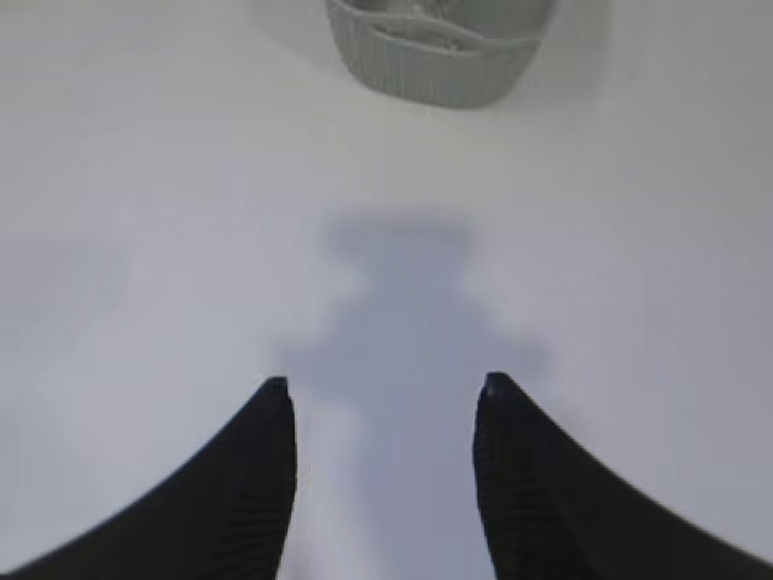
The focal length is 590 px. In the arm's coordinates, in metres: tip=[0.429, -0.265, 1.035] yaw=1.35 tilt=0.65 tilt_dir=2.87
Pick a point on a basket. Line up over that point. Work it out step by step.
Basket: pixel (435, 54)
Where the gripper would land: (359, 399)
Error right in the picture: about 0.046 m
Error up in the picture: about 0.209 m
Picture right, in the arm's axes = (cos(yaw), sin(yaw)) = (cos(1.35), sin(1.35)) = (0.219, 0.976)
Picture up, in the arm's axes = (-sin(yaw), cos(yaw)) = (-0.976, 0.219)
Move = error right * picture right + error up * picture up = 0.046 * (0.219, 0.976) + 0.209 * (-0.976, 0.219) = (-0.194, 0.091) m
Goal = tip + move = (0.429, -0.265) + (-0.194, 0.091) = (0.235, -0.174) m
Length of the move = sqrt((-0.194)^2 + 0.091^2) = 0.214 m
Already lined up (within 0.02 m)? 0.214 >= 0.02, so no
